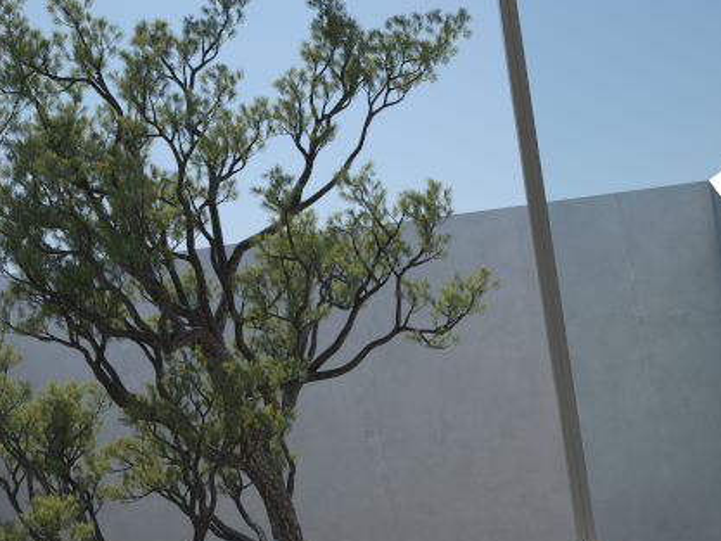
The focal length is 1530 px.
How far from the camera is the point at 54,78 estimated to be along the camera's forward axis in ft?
19.6

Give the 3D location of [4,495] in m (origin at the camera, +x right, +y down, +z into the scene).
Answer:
(-2.17, 1.36, 9.18)

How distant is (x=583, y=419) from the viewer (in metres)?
3.64

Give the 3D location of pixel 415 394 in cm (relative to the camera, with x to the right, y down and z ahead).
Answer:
(34, 77, 952)

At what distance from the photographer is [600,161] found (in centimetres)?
374

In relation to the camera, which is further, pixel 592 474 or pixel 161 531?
pixel 161 531

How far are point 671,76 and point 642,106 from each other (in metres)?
0.10

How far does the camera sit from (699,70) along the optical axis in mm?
3803

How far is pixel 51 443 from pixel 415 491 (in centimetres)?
320

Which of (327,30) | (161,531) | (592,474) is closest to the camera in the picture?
(592,474)

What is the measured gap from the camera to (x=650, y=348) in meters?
3.68

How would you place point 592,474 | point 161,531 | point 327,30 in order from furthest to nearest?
point 161,531, point 327,30, point 592,474

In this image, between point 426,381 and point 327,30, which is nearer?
point 327,30

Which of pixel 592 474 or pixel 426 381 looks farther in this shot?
pixel 426 381

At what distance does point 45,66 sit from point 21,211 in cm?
95

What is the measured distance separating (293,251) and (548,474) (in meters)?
4.48

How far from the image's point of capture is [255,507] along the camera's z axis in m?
9.31

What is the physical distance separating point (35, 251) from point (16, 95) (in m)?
0.81

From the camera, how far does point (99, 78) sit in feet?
18.9

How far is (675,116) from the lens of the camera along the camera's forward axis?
3780mm

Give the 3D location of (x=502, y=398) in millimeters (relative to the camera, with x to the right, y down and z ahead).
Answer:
(888, 798, 9574)

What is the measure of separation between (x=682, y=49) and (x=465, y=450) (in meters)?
5.92

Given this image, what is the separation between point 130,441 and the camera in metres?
7.10
